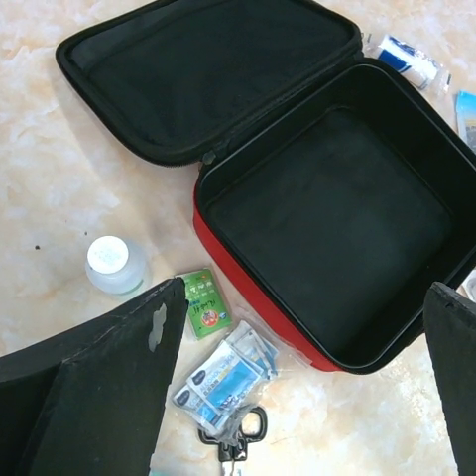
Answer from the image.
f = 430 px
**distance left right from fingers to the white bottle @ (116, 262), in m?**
left 0.135

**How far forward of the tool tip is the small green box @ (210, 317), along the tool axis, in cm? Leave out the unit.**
11.9

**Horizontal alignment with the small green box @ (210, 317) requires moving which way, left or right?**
left

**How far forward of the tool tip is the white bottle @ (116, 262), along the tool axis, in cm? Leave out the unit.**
10.7

